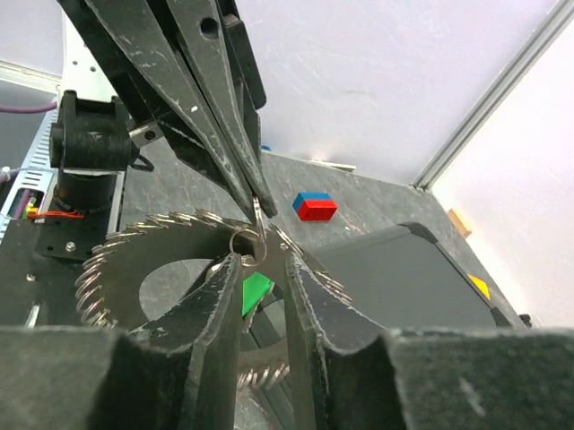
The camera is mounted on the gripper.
[request] Where along the depth axis is pixel (159, 45), counting from the camera? [centimeters] Roughly is fine.
[reply] It's 15 centimetres away.
[request] Is pixel (451, 138) or pixel (76, 134) the nearer one?
[reply] pixel (76, 134)
[request] From the camera, how far is pixel (194, 184)? [centimeters] Roughly is fine.
[reply] Roughly 61 centimetres.
[request] Is pixel (74, 48) more remote from the camera than pixel (105, 221)? Return a boolean.
[reply] false
[request] If I'm looking through this camera, how far away is pixel (233, 19)? [centimeters] Roughly is fine.
[reply] Approximately 19 centimetres.
